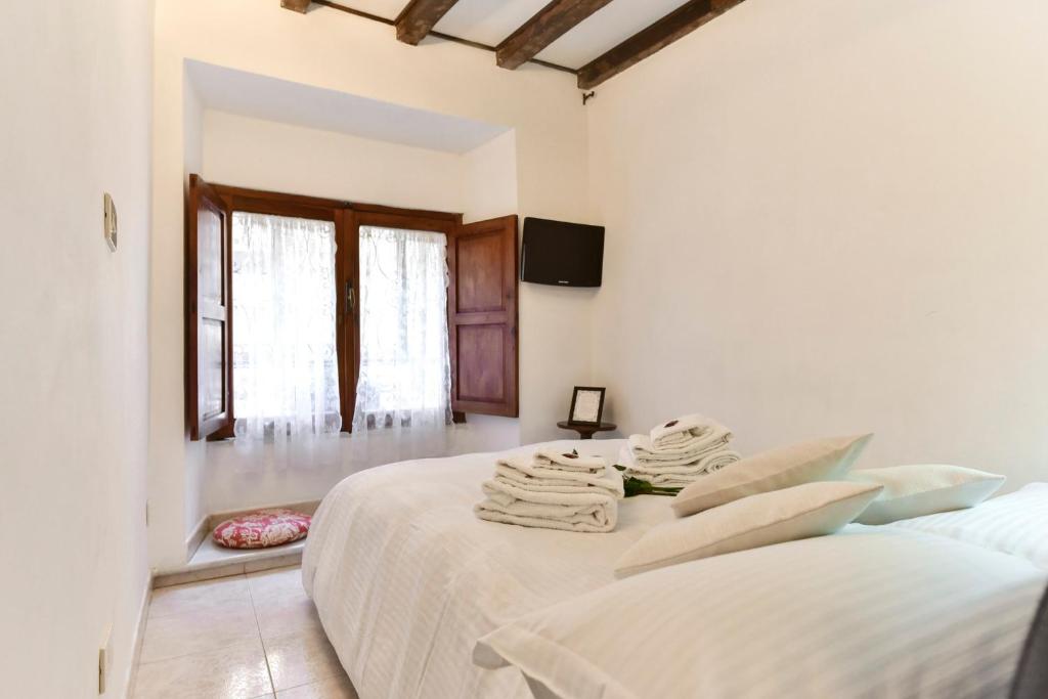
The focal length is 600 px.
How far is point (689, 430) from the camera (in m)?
2.00
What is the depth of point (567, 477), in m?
1.64
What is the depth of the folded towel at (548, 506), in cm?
160.4
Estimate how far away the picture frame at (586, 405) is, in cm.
401.6
